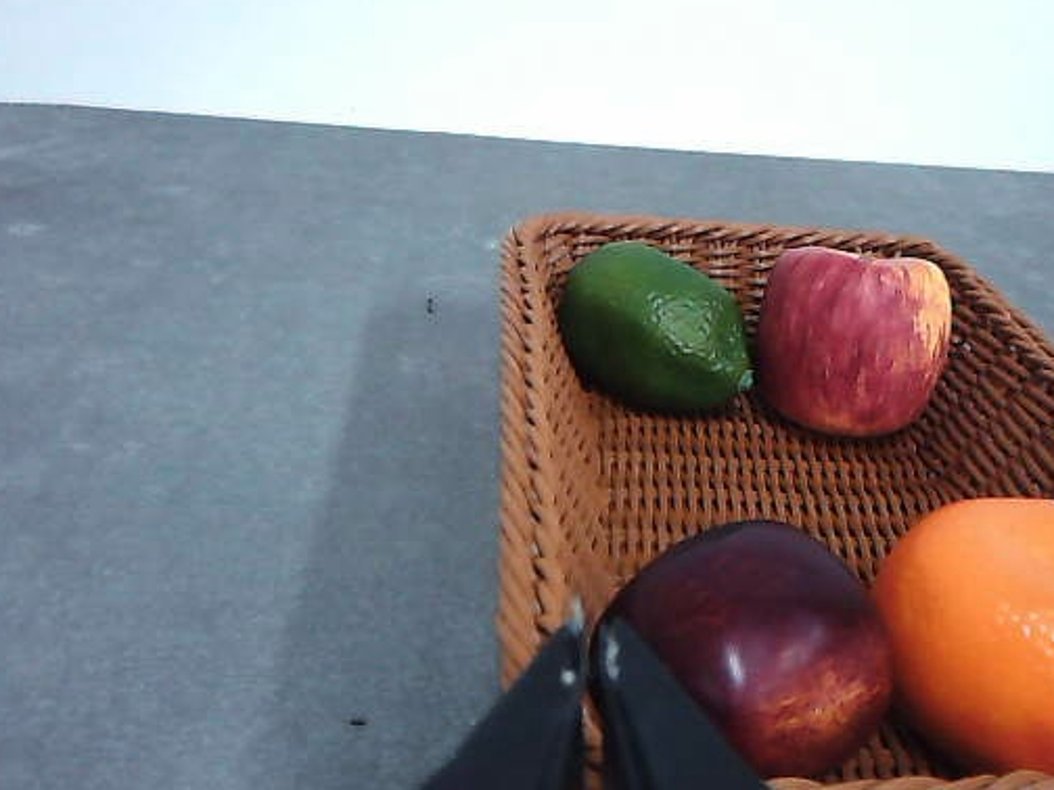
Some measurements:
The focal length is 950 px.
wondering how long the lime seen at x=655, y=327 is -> 8.2 cm
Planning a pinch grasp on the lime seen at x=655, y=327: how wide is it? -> 5.9 cm
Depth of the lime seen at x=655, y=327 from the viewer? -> 35.0 cm
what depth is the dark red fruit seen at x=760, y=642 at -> 20.0 cm
